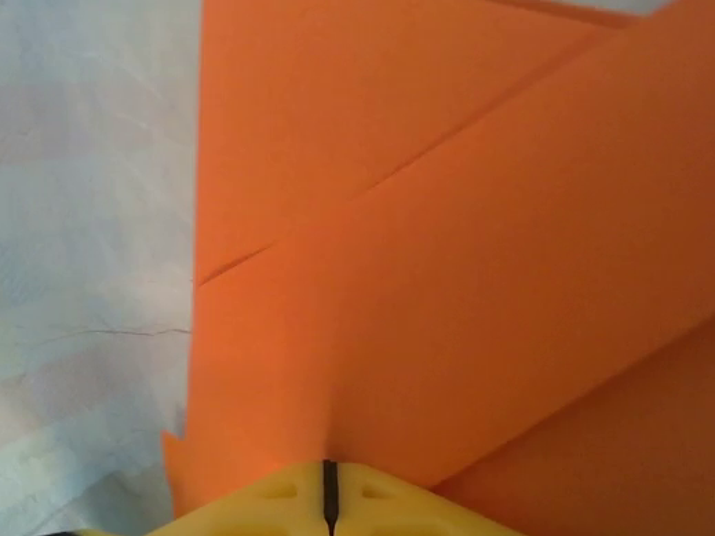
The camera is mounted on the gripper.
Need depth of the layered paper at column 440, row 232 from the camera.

7 centimeters

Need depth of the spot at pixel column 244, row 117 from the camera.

8 centimeters

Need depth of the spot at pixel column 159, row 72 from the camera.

9 centimeters

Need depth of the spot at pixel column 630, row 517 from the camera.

6 centimeters

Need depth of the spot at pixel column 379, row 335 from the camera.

8 centimeters

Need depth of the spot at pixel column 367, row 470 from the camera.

8 centimeters

